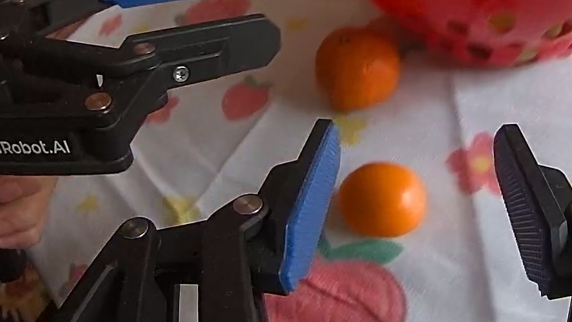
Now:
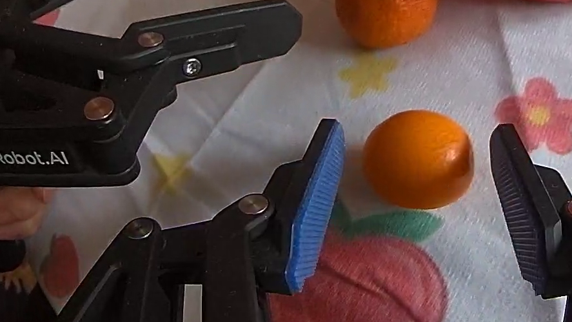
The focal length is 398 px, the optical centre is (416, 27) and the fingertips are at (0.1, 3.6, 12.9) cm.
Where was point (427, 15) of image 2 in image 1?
[390, 83]
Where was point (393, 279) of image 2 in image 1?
[364, 292]
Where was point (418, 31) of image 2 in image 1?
[383, 96]
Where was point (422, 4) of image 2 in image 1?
[385, 74]
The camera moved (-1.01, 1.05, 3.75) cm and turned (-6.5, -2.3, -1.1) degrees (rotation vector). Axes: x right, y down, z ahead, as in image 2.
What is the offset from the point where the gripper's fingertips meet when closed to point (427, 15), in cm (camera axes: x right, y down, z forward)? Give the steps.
In image 1: (390, 83)
Lens distortion: small
Without the rotation = (390, 83) rotated by (6.5, 2.3, 1.1) degrees = (406, 37)
Disparity in y = 37 - 15 = 22 px
Pixels from centre = 37 - 27 = 10 px
Depth = (focal length * move down - pixels from centre * move ahead) / disparity = (398 * 1.05 - 10 * 3.75) / 22 = (417.9 - 37.5) / 22 = 380.4 / 22 = 17.3 cm
Right of the camera = (x - centre x) * depth / focal length = (427 - 416) * 17.3 / 398 = 0.5 cm
Down from the camera = (y - centre y) * depth / focal length = (15 - 27) * 17.3 / 398 = -0.5 cm
From the fingertips = (right, down, depth) - fingertips = (0.5, -0.5, 17.3) - (0.1, 3.6, 12.9) = (0.4, -4.1, 4.4) cm
Between the fingers? no
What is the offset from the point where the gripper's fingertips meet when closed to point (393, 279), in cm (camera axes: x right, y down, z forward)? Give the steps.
In image 1: (364, 292)
Lens distortion: too large to triangulate
Depth ≈ 11.1 cm
Right of the camera ≈ -0.7 cm
Down from the camera ≈ 8.2 cm
From the fingertips = (right, down, depth) - fingertips = (-0.7, 8.2, 11.1) - (0.1, 3.6, 12.9) = (-0.8, 4.6, -1.8) cm
Between the fingers? no
